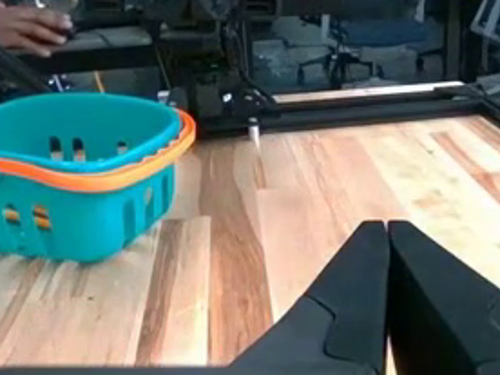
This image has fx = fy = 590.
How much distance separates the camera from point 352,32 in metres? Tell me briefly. 3.24 m or so.
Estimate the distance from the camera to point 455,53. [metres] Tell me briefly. About 3.19 m.
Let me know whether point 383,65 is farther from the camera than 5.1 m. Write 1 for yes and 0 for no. 0
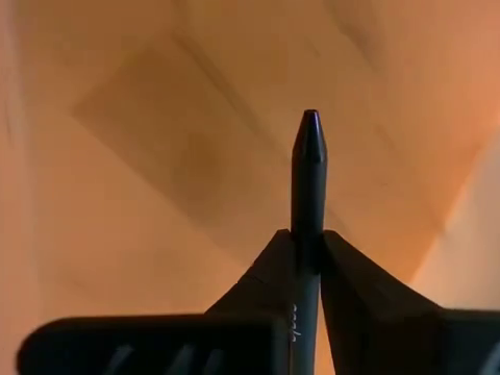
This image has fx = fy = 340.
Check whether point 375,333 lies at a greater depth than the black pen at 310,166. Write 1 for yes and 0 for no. 0
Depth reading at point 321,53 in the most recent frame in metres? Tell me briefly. About 0.10 m.
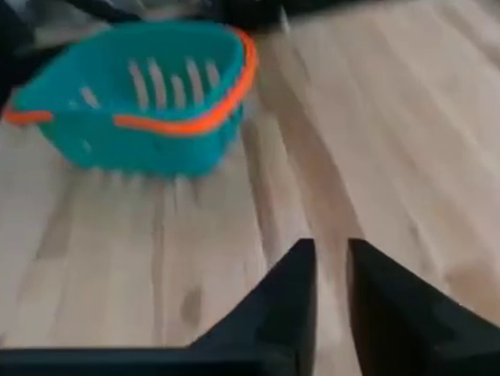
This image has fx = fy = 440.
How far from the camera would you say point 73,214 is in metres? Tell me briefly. 0.47 m from the camera.
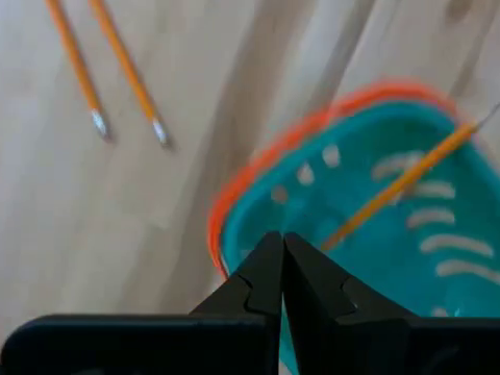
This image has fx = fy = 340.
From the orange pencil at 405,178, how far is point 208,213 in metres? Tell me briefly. ~0.17 m
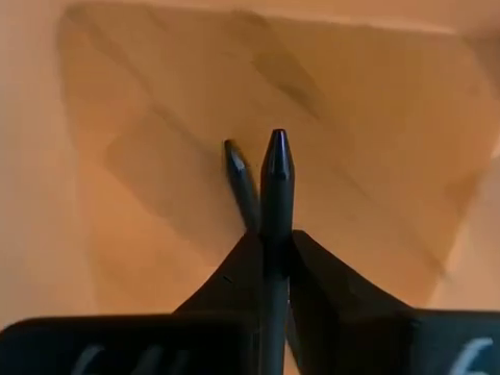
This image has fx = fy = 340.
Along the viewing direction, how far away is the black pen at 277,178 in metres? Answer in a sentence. It's 0.09 m away.
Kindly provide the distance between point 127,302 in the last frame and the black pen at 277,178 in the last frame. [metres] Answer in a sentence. I'd say 0.13 m.
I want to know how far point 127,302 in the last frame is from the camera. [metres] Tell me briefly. Depth: 0.18 m.
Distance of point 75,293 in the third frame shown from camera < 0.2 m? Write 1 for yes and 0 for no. 0
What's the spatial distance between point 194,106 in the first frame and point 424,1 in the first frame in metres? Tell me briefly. Best guess: 2.94 m.
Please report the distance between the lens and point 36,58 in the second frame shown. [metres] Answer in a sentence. It's roughly 0.09 m from the lens.
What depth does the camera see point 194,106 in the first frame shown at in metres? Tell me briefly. 0.76 m.
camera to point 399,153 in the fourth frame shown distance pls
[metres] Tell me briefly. 0.27 m from the camera.
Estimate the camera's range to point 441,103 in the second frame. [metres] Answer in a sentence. It's roughly 0.12 m from the lens.
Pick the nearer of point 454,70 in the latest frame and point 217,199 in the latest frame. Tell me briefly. Point 454,70 in the latest frame, I think.
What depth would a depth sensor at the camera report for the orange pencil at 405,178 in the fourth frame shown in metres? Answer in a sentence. The camera is 0.27 m from the orange pencil at 405,178 in the fourth frame shown.
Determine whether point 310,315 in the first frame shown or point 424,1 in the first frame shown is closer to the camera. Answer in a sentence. Point 310,315 in the first frame shown is nearer.
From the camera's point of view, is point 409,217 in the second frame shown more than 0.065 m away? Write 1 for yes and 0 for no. 1
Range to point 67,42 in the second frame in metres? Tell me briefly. Estimated at 0.09 m.
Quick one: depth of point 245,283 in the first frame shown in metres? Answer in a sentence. The camera is 0.46 m from point 245,283 in the first frame shown.
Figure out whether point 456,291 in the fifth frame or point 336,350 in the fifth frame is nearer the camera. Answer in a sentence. That would be point 336,350 in the fifth frame.
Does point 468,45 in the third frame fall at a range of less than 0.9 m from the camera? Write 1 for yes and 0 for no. 1
